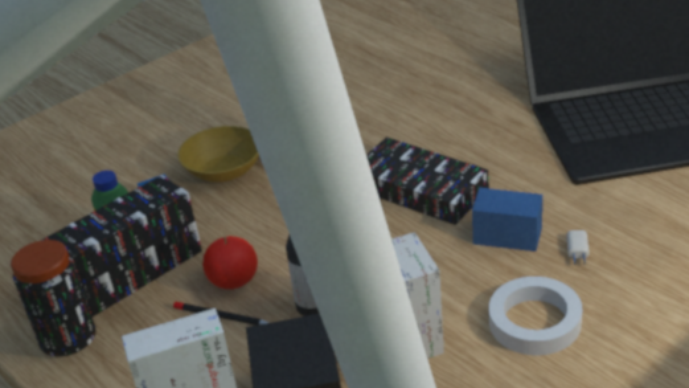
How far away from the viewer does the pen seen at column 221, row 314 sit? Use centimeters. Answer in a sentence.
The z-distance from the camera to the pen seen at column 221, row 314 is 128.3 centimeters.

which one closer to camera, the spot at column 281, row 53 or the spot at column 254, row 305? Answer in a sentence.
The spot at column 281, row 53 and the spot at column 254, row 305 differ in depth, and the closer of them is the spot at column 281, row 53.

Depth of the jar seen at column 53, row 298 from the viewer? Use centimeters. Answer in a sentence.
The jar seen at column 53, row 298 lies at roughly 120.5 centimeters from the camera.

